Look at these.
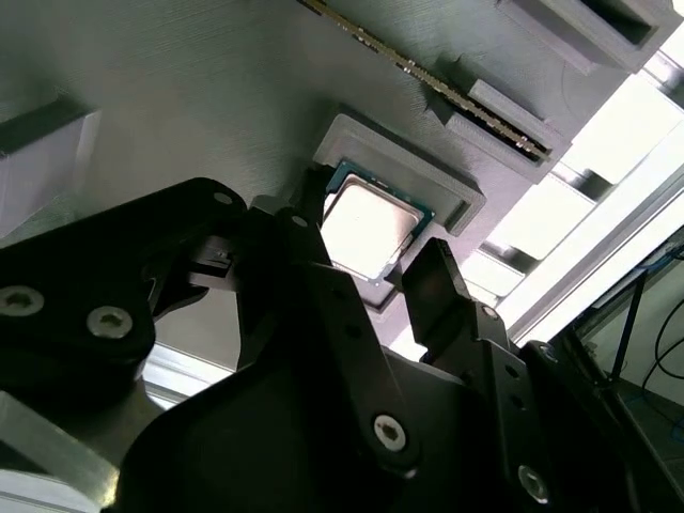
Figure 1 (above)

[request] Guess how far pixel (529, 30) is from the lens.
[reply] About 12.4 centimetres
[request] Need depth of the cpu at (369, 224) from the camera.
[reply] About 14.5 centimetres
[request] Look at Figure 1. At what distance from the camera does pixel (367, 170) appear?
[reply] About 13.9 centimetres
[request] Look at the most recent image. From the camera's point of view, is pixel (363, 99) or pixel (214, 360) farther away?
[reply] Pixel (214, 360)
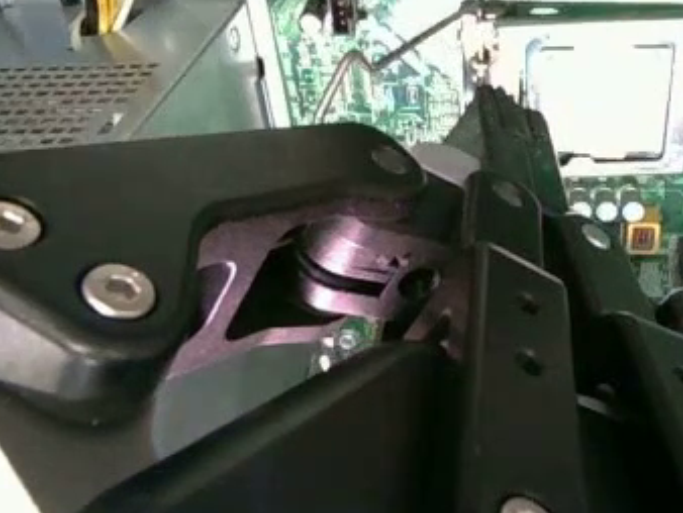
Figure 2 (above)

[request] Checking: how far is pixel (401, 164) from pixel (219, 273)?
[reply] About 3.2 centimetres
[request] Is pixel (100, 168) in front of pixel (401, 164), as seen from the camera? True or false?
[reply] True
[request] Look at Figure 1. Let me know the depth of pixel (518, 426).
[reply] About 7.7 centimetres
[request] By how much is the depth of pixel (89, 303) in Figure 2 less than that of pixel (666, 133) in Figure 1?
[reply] 7.7 centimetres
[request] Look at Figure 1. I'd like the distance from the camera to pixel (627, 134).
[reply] About 14.8 centimetres
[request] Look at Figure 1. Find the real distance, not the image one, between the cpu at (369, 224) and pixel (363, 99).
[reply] About 4.1 centimetres
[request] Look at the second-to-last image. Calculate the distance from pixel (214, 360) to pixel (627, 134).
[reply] About 19.5 centimetres
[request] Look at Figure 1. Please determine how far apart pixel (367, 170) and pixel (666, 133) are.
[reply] About 10.9 centimetres
